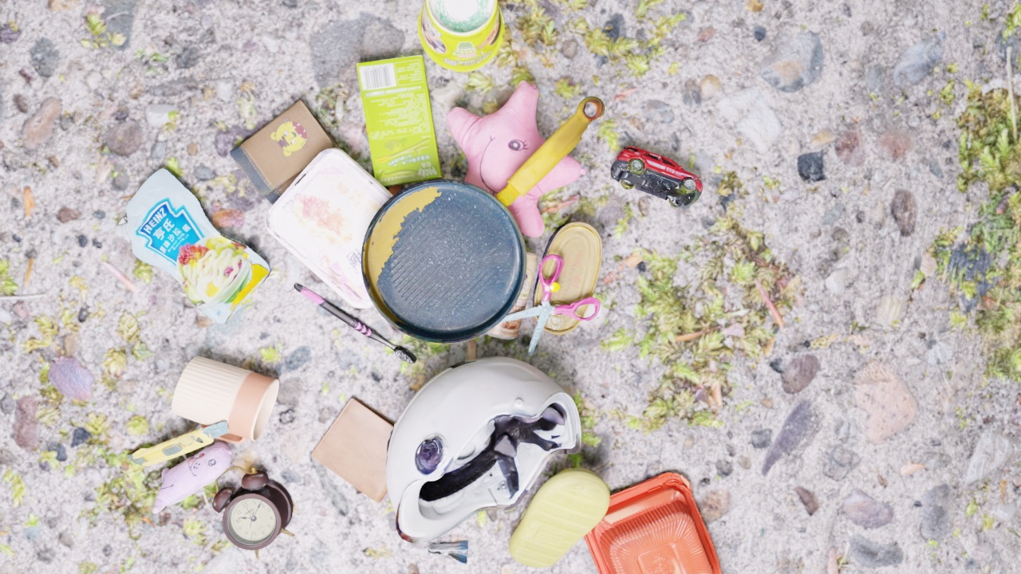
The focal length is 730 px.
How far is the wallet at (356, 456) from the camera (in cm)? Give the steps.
Edges: (317, 444), (387, 493)
Actual span across the line of sight ≈ 11.4 cm
Apparent span = √((387 - 317)² + (493 - 444)²) = 85 px
Distance from the camera = focal length × actual span / apparent span = 730 × 11.4 / 85 = 97.9 cm
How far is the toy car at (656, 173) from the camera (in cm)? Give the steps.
Edges: (614, 161), (700, 194)
Actual span across the line of sight ≈ 12.0 cm
Apparent span = √((700 - 614)² + (194 - 161)²) = 92 px
Distance from the camera = focal length × actual span / apparent span = 730 × 12.0 / 92 = 95.2 cm
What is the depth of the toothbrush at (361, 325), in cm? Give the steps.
Edges: (294, 285), (416, 361)
Actual span across the line of sight ≈ 18.9 cm
Apparent span = √((416 - 294)² + (361 - 285)²) = 144 px
Distance from the camera = focal length × actual span / apparent span = 730 × 18.9 / 144 = 95.8 cm
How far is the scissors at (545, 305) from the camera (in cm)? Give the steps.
Edges: (529, 354), (595, 297)
Actual span across the line of sight ≈ 11.2 cm
Apparent span = √((595 - 529)² + (354 - 297)²) = 87 px
Distance from the camera = focal length × actual span / apparent span = 730 × 11.2 / 87 = 94.0 cm
